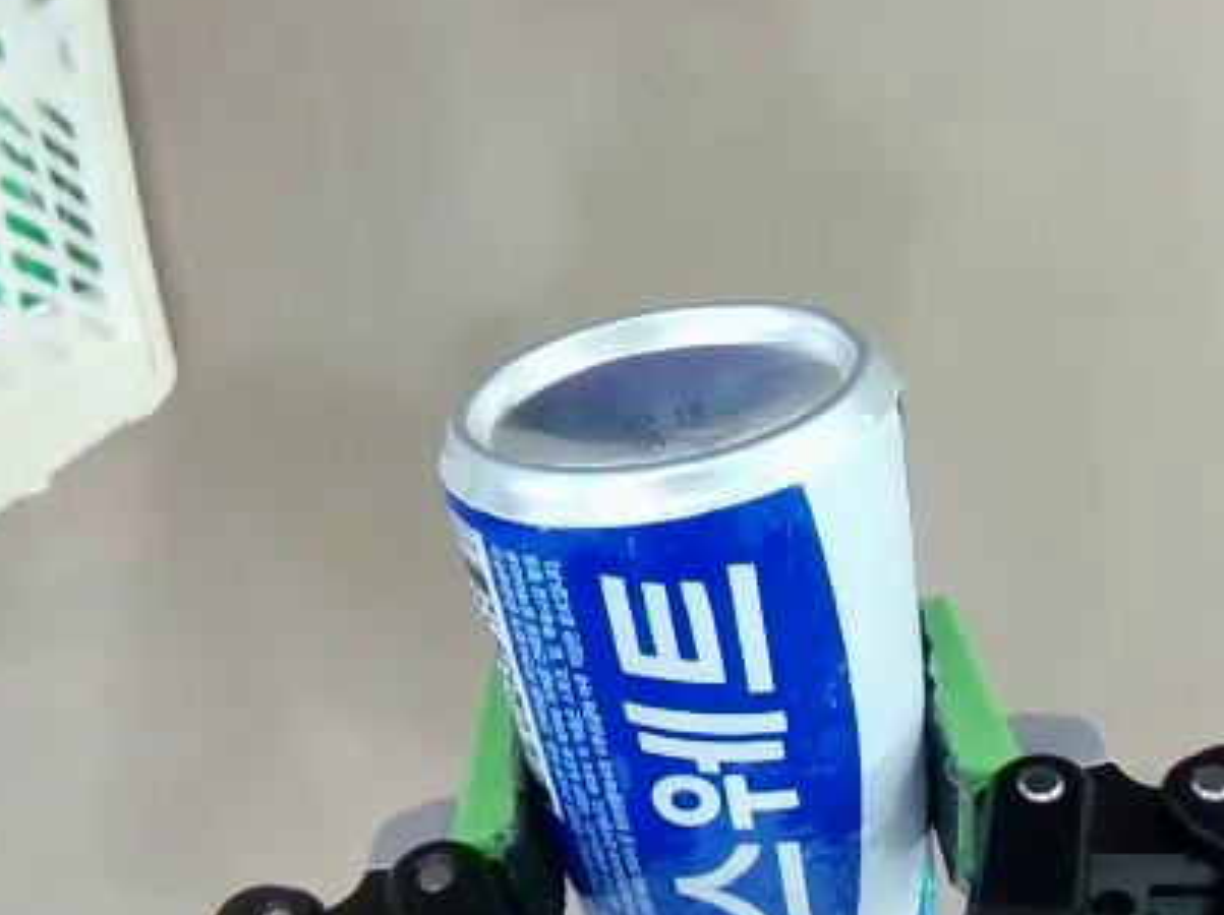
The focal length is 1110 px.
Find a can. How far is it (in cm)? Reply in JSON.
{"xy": [709, 703], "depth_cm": 10.7}
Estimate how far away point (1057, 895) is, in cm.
8.6
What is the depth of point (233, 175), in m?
0.350
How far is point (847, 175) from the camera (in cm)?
36.7
